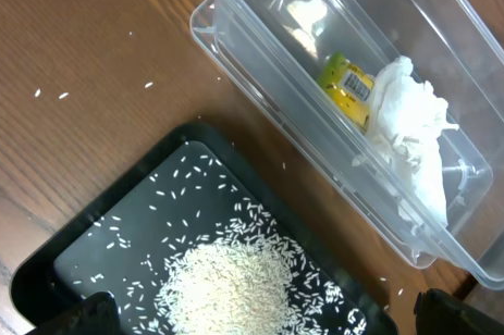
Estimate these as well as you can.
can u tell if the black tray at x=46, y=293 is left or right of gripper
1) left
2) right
1) left

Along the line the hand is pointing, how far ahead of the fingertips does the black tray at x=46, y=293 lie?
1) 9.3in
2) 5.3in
2) 5.3in

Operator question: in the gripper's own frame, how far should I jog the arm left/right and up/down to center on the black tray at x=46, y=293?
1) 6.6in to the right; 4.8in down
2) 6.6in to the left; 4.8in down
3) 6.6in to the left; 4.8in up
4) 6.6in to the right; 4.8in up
2) 6.6in to the left; 4.8in down

